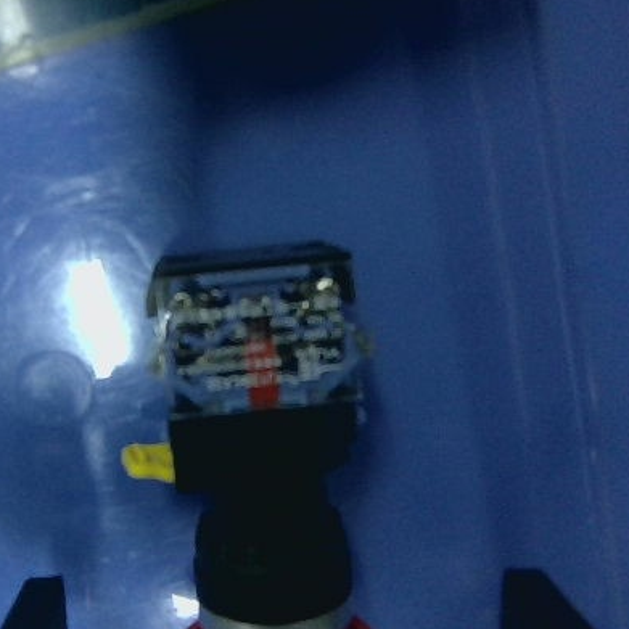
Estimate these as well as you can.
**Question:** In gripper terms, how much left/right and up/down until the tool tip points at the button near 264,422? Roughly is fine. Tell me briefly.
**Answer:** 0 centimeters to the left and 5 centimeters up, roughly.

